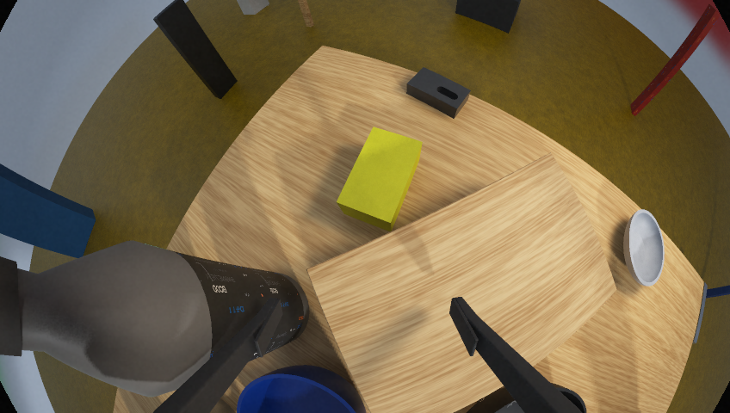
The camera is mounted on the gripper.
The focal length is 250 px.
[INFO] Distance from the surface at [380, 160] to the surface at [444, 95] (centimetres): 12.5 centimetres
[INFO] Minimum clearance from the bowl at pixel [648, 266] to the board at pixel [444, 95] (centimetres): 23.9 centimetres
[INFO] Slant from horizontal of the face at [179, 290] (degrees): 90°
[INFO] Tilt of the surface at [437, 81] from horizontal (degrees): 0°
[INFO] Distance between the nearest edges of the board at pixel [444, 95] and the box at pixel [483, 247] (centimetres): 9.6 centimetres
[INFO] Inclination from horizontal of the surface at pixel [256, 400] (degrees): 82°
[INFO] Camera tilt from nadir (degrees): 19°
